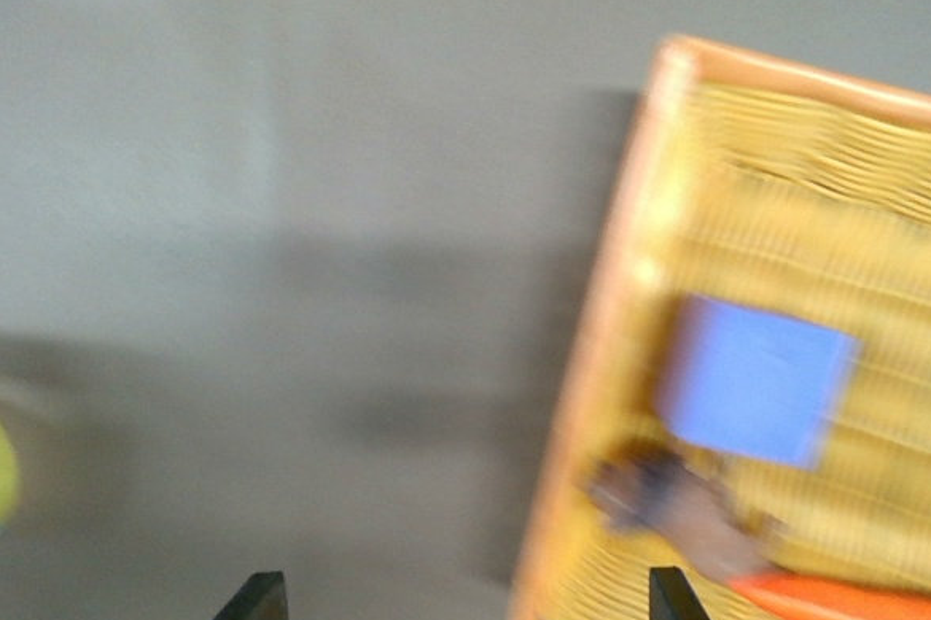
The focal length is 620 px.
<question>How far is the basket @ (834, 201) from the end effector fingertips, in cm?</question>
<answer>about 25.7 cm</answer>
